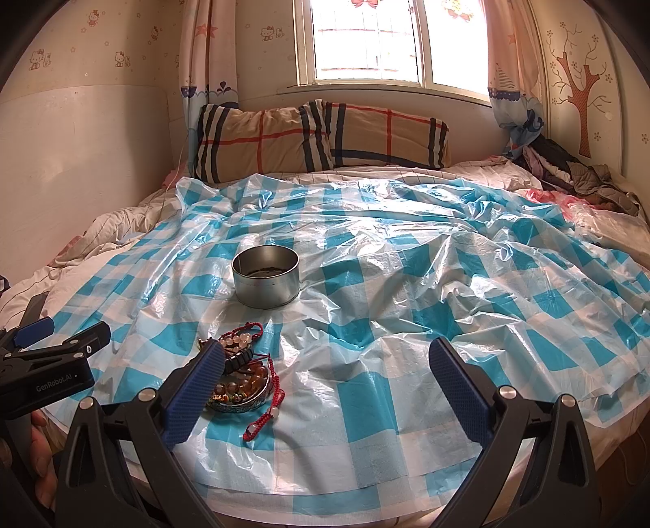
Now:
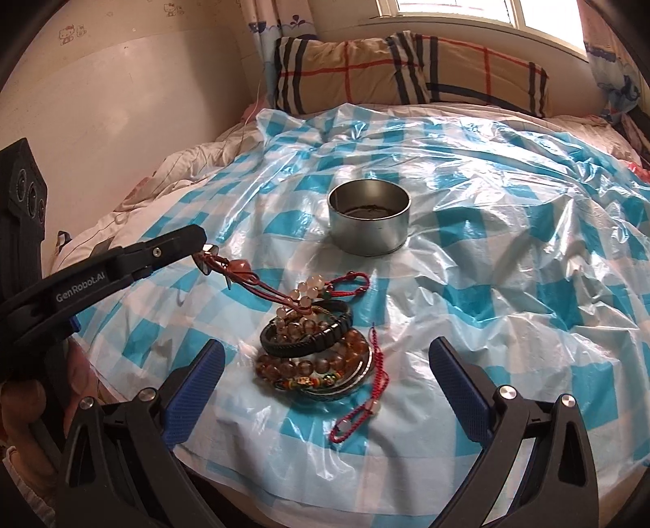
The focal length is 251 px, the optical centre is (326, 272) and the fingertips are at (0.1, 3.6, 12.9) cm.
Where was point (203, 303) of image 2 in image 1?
[136, 349]
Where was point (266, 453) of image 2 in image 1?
[196, 452]
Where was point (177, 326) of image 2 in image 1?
[115, 367]
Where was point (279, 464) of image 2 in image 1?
[207, 460]
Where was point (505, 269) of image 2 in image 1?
[382, 304]
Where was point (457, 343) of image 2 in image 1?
[335, 360]
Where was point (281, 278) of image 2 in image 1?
[196, 329]
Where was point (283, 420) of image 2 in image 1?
[206, 428]
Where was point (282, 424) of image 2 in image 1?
[206, 431]
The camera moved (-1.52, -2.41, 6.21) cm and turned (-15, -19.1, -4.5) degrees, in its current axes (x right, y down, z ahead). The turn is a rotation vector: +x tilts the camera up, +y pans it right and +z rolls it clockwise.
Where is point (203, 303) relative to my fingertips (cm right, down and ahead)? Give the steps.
In image 1: (136, 349)
Lens distortion: too large to triangulate
Estimated depth ≈ 22.0 cm
Right of the camera ≈ -11.9 cm
Down from the camera ≈ 3.0 cm
Offset = (right, down, depth) - fingertips = (-11.9, 3.0, 22.0) - (0.1, 3.6, 12.9) = (-12.0, -0.6, 9.1) cm
Would closing now pinch that exact spot? no
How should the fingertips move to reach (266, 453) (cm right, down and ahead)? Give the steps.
In image 1: (196, 452)
Lens distortion: too large to triangulate
Estimated depth ≈ 11.6 cm
Right of the camera ≈ -3.5 cm
Down from the camera ≈ 10.7 cm
Offset = (right, down, depth) - fingertips = (-3.5, 10.7, 11.6) - (0.1, 3.6, 12.9) = (-3.6, 7.1, -1.3) cm
Would closing now pinch that exact spot? no
